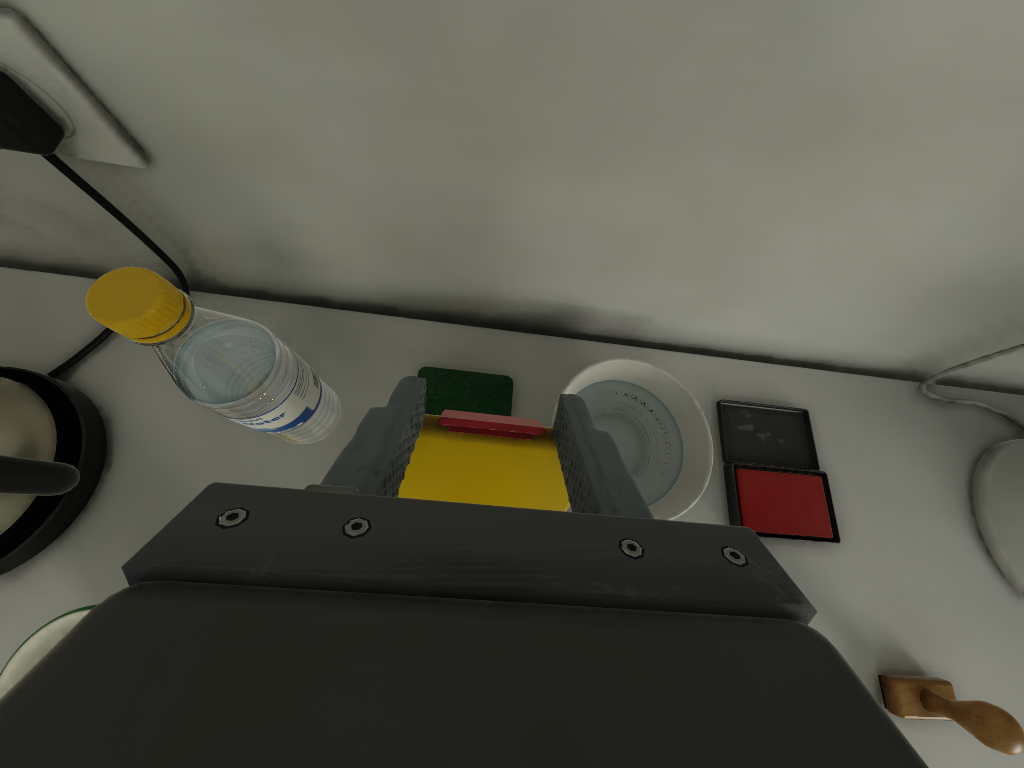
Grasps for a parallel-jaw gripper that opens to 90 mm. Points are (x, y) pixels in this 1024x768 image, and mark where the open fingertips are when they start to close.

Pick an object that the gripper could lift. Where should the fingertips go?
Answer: [[129, 366], [215, 288]]

